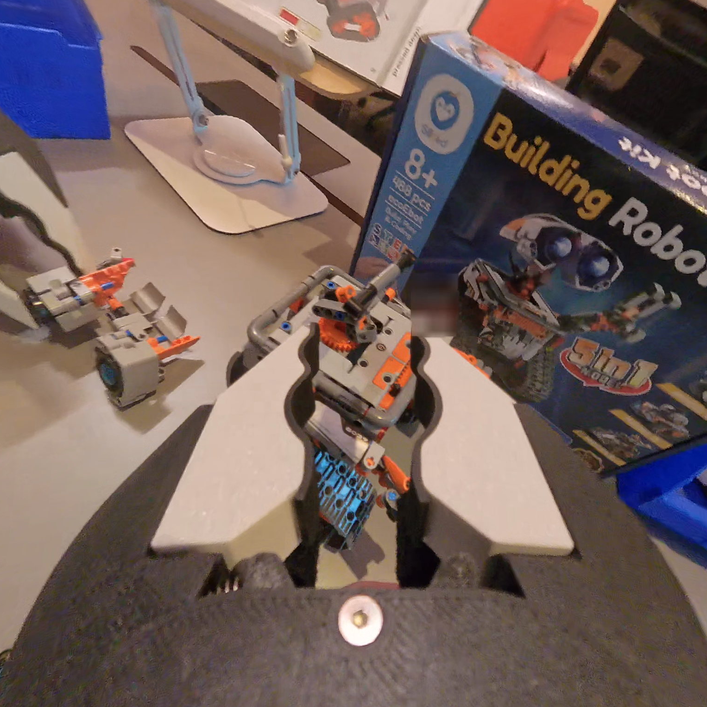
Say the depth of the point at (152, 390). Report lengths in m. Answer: Somewhere near 0.279 m.
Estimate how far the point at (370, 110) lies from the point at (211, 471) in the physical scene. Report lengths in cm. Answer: About 292.4 cm, straight-line.
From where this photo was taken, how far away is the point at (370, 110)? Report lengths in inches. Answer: Somewhere near 98.7 in.
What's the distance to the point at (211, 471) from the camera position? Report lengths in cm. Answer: The camera is 7.5 cm from the point at (211, 471).
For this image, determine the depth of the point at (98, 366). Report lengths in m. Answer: About 0.265 m.
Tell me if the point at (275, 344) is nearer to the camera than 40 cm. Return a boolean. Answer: true
